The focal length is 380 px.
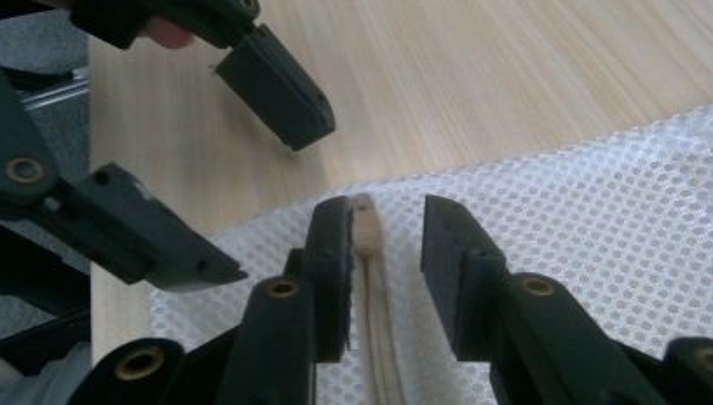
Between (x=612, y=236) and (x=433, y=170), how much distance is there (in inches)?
2.51

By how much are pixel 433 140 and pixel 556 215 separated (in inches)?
2.06

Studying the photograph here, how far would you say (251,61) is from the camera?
4.57 inches

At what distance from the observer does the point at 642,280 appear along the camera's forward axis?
0.120 m

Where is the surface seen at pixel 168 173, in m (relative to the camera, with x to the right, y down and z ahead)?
(-0.079, -0.012, 0.157)

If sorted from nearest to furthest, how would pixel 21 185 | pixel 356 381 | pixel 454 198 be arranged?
pixel 21 185
pixel 356 381
pixel 454 198

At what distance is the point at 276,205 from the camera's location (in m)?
0.147

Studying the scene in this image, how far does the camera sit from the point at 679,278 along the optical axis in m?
0.119

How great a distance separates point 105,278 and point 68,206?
3.45 inches

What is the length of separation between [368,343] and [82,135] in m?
1.137

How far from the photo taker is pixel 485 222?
0.433ft

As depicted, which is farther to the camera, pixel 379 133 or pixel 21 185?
pixel 379 133

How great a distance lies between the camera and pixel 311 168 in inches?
5.98

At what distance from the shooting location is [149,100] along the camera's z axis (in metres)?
0.173

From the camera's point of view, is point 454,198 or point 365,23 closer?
point 454,198

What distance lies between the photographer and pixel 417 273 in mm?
120

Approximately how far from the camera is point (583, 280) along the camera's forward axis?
12.1 cm

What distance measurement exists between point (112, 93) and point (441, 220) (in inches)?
6.80

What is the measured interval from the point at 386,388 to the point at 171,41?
0.414 ft

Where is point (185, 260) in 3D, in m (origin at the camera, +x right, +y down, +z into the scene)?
(-0.036, 0.012, 0.078)

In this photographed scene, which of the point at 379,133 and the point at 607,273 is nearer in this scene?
the point at 607,273

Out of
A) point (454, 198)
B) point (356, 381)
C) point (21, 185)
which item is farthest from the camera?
point (454, 198)

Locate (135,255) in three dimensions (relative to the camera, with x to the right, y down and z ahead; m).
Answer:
(-0.046, 0.011, 0.078)
